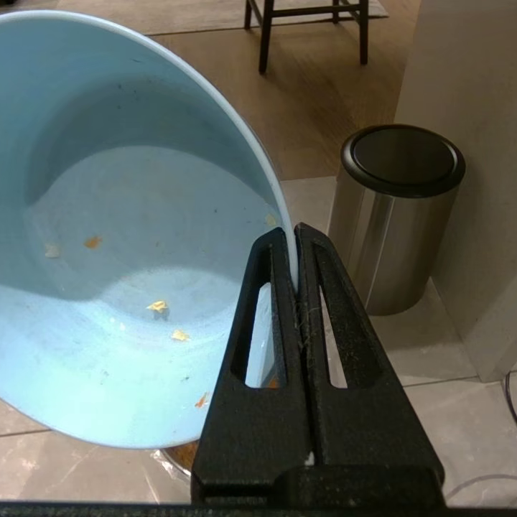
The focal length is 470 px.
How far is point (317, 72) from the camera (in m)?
1.65
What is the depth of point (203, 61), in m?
1.74
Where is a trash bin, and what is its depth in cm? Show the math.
Location: (403, 164)
Endpoints: (334, 200), (441, 236)
Apparent size = sqrt((441 - 334)^2 + (236 - 200)^2) = 113 px
Actual size: about 19.4 cm
Distance from the camera = focal length * actual size / apparent size = 470 * 19.4 / 113 = 80.7 cm
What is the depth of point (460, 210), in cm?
83.4
